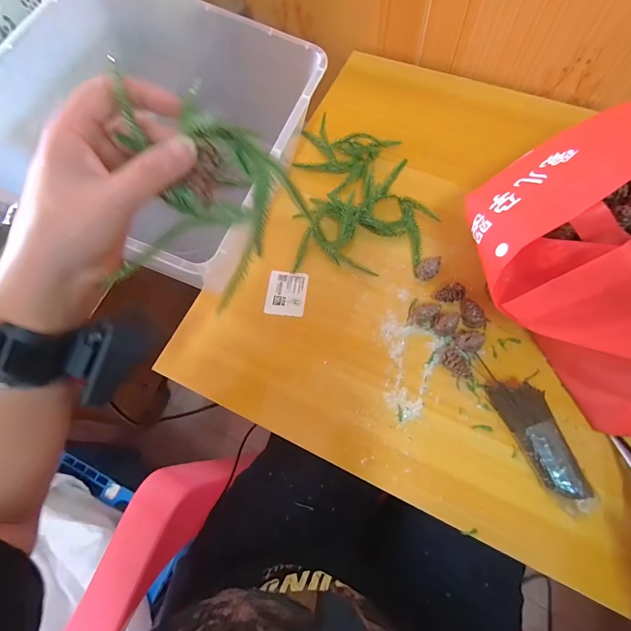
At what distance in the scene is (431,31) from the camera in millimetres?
521

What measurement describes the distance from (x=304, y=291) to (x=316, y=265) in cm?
3.8

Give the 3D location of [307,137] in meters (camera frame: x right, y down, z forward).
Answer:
(-0.012, -0.268, 0.523)

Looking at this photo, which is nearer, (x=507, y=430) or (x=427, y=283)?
(x=507, y=430)

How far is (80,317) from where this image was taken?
0.709ft

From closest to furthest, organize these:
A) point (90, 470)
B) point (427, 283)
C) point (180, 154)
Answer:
point (180, 154), point (427, 283), point (90, 470)

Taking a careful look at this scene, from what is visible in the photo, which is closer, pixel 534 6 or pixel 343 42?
pixel 534 6

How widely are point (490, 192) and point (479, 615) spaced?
414 mm

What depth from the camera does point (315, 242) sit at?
17.69 inches

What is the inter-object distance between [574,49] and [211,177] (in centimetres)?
55.6

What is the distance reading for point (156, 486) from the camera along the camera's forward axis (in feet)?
1.21

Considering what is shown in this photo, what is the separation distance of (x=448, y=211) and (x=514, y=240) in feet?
0.65

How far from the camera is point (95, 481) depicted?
0.56 metres

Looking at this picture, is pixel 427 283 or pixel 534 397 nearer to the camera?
pixel 534 397

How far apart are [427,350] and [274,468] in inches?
9.04

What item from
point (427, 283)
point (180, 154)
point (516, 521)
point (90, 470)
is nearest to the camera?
point (180, 154)

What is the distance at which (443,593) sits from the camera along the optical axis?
35.4cm

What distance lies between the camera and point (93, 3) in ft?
1.34

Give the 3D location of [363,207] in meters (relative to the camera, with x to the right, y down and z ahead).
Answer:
(0.062, -0.137, 0.443)

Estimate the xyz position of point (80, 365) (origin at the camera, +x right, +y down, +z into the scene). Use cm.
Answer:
(-15.4, 3.3, 22.8)

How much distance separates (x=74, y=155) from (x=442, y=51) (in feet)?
1.90

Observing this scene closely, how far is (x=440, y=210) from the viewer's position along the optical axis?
1.529 ft

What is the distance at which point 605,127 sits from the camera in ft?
1.00
